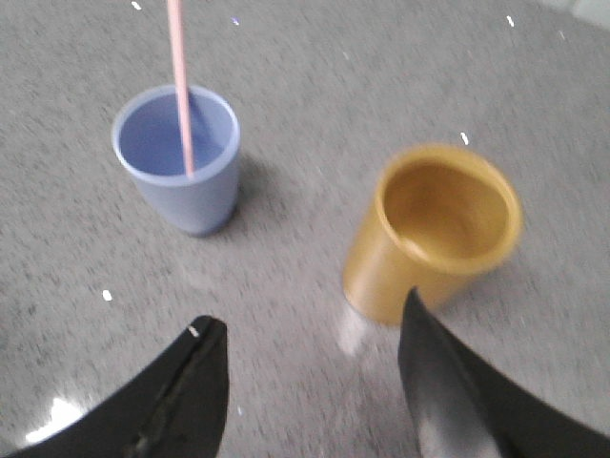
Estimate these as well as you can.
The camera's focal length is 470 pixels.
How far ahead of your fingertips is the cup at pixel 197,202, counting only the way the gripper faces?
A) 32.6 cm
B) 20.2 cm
B
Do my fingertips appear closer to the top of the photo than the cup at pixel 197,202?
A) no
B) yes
A
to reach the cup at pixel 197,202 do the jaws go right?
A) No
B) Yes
A
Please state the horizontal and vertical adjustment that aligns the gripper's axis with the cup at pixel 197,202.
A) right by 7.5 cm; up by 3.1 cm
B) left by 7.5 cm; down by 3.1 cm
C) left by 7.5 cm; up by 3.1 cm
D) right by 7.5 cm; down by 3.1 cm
B
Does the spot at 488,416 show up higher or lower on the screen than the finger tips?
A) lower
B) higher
A
